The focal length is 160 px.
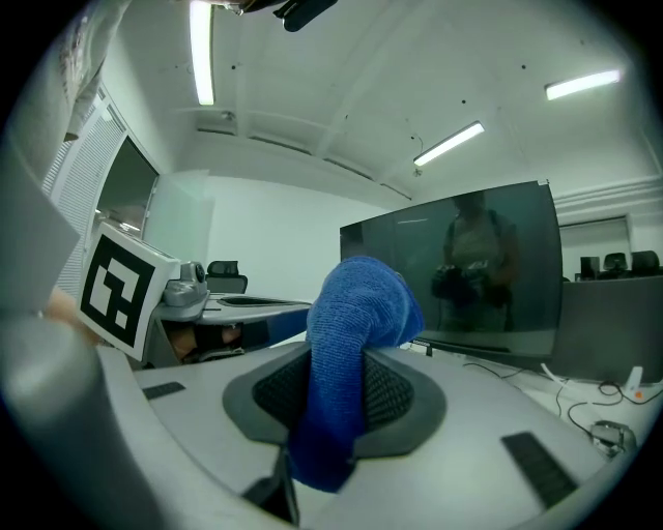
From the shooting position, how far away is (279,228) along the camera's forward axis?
2.207m

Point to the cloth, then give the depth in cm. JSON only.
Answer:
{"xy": [346, 352], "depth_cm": 7.9}

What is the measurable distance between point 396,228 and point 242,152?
3.012 metres

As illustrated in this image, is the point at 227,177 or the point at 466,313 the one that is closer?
the point at 466,313

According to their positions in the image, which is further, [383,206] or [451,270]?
[383,206]

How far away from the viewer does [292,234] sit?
2.279 metres

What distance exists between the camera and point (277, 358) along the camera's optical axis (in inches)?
2.89

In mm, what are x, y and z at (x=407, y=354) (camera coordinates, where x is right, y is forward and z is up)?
(40, 74, -49)

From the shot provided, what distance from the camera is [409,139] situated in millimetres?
2118

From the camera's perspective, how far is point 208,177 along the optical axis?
1.819m

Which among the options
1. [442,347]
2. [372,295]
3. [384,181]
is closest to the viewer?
[372,295]

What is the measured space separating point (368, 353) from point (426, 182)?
4241 mm

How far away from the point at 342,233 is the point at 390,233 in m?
0.199

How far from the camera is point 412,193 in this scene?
3.633m

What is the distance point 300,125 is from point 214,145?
1.527 meters

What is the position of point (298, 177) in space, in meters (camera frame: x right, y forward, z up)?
(-0.621, 2.451, 1.512)

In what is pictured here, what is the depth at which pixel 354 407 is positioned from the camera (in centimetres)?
7.7

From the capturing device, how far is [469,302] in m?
0.273
